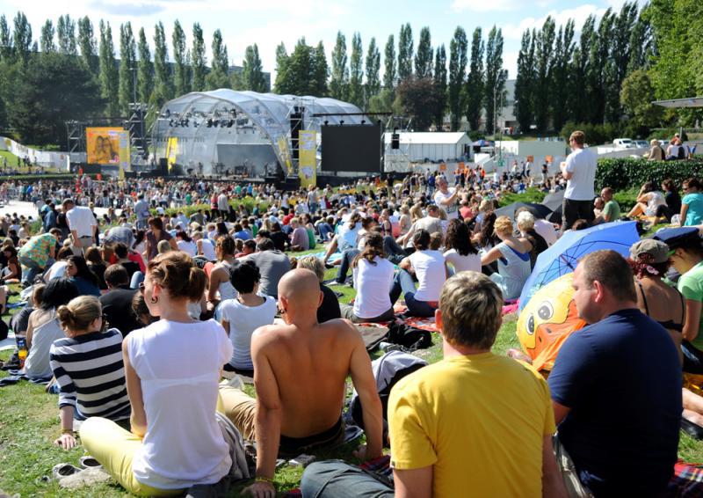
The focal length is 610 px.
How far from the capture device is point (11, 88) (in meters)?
64.9

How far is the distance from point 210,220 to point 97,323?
20862mm

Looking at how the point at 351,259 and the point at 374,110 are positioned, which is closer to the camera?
the point at 351,259

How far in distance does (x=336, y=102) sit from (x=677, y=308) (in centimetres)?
4721

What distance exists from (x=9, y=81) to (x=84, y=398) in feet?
244

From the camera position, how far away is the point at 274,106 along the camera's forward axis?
130ft

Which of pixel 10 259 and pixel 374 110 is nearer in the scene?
pixel 10 259

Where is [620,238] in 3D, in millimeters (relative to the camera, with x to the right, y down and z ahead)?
(2335, -95, 5258)

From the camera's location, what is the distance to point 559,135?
6094cm

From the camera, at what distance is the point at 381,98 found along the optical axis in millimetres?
75750

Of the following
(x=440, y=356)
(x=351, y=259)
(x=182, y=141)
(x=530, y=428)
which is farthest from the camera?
(x=182, y=141)

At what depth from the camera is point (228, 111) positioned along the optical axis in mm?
39969

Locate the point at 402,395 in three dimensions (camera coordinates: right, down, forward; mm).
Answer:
(164, 476, 1973)

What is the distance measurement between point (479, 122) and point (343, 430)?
237 feet

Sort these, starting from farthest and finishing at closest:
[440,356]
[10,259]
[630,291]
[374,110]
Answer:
[374,110]
[10,259]
[440,356]
[630,291]

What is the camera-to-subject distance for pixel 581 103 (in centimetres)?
6091

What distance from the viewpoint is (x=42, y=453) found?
4023mm

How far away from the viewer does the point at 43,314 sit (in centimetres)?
541

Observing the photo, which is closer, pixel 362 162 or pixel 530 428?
pixel 530 428

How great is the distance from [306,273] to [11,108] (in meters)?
70.3

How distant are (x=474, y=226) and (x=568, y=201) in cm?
297

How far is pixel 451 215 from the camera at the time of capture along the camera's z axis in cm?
1233

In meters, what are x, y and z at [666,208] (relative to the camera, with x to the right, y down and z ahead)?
(6.19, -0.80, 11.91)
